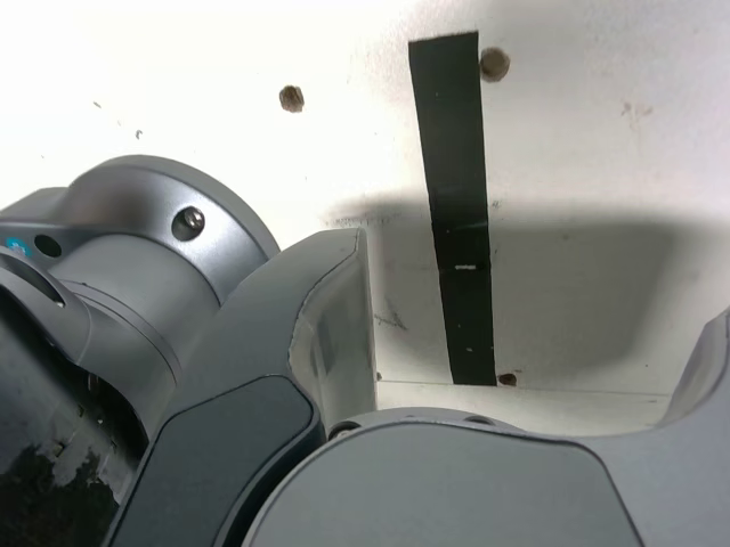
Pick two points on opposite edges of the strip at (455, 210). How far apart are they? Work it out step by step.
Real span ≈ 1.9 cm
Edge pixels: (431, 212), (487, 208)
Span in pixels = √((487 − 431)² + (212 − 208)²) = 56 px
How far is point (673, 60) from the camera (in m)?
0.12
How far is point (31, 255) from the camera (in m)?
0.18
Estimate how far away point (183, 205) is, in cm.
16.6
